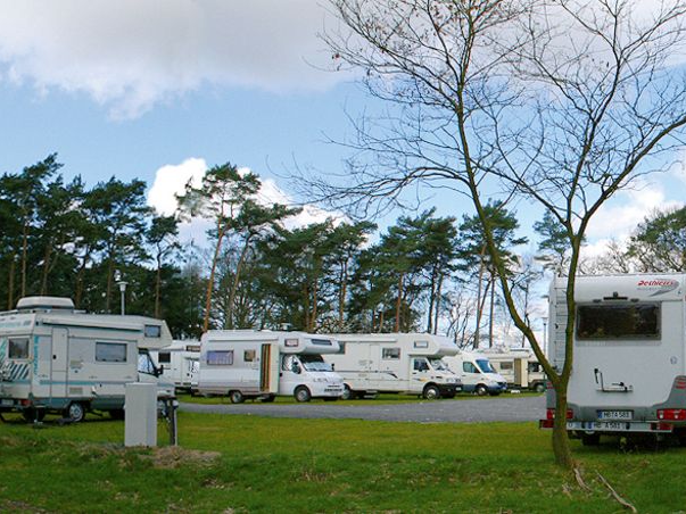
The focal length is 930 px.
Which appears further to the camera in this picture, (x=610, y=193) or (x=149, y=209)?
(x=149, y=209)

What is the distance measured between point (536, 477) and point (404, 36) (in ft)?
19.3

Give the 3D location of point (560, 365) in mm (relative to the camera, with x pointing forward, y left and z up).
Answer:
(14237, -3320, -1661)

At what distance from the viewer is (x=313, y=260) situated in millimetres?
56322

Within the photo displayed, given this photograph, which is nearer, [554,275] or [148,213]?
[554,275]

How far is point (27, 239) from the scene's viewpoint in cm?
4743

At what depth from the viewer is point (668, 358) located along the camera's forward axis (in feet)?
45.1

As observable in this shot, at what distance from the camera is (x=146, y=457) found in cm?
1404

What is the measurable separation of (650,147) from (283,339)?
2234 centimetres

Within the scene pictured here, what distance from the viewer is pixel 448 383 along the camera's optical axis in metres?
37.8

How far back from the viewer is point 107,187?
2018 inches

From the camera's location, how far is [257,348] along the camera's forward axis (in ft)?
110

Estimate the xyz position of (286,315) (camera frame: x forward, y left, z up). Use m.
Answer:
(57.79, 3.55, -3.65)

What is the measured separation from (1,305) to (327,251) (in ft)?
62.6

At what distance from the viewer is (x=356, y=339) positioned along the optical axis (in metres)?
38.6

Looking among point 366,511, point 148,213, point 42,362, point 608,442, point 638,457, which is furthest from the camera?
point 148,213

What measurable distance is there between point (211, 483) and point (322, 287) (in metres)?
45.6

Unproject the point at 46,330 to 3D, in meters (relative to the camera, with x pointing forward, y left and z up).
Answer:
(21.82, 7.02, -1.74)

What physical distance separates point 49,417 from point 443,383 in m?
18.1

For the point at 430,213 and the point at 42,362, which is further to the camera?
the point at 430,213

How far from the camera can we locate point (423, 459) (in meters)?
12.9

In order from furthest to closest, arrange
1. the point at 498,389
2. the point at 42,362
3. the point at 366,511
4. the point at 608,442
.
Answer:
the point at 498,389
the point at 42,362
the point at 608,442
the point at 366,511

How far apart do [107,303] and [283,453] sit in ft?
135
